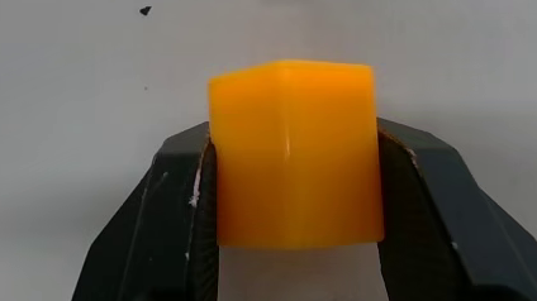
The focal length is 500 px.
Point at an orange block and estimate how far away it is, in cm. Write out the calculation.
Location: (293, 123)
Opposite edges: (289, 60), (301, 247)
Span in the image = √((301 − 289)² + (247 − 60)²) = 187 px
Physical span ≈ 3.0 cm
Distance from the camera = focal length × physical span ÷ span in the image = 500 × 3.0 ÷ 187 = 8.0 cm
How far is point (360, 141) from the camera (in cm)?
8.3
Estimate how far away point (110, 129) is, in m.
0.107
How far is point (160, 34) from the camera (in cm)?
11.2
